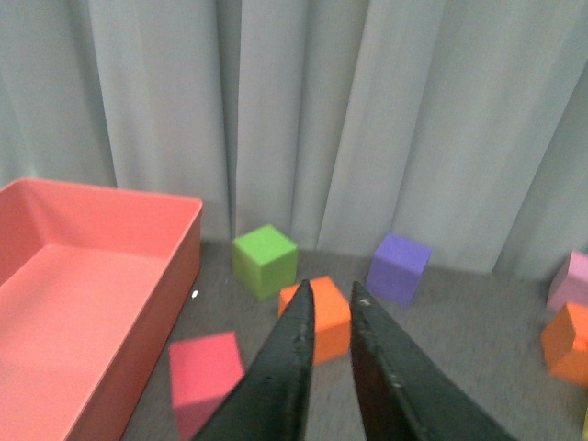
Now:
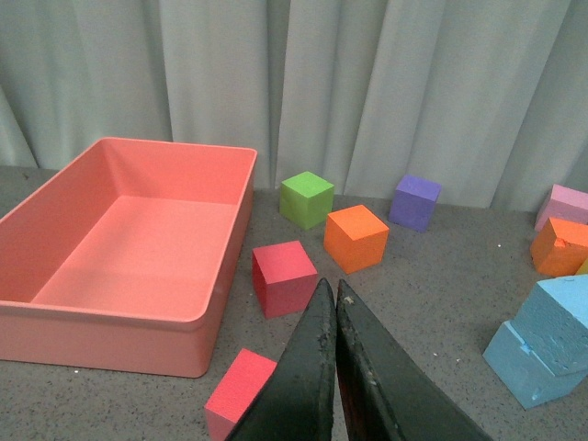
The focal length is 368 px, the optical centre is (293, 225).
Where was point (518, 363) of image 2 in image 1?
out of view
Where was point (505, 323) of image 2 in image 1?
out of view
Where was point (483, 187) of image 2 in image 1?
[485, 250]
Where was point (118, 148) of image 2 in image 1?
[39, 191]
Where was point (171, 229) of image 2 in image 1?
[94, 293]
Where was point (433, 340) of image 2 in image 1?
out of view
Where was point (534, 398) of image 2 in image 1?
out of view
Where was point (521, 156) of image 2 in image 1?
[532, 215]
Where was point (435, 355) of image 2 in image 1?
out of view
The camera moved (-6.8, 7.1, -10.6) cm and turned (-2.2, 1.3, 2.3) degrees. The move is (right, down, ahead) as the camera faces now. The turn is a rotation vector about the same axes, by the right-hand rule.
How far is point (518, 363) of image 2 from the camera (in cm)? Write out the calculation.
Match in image 1: out of view, so can't triangulate
Depth by eye ≈ 35.6 cm
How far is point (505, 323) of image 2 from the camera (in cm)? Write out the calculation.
Match in image 1: out of view, so can't triangulate
Depth by eye ≈ 36.5 cm
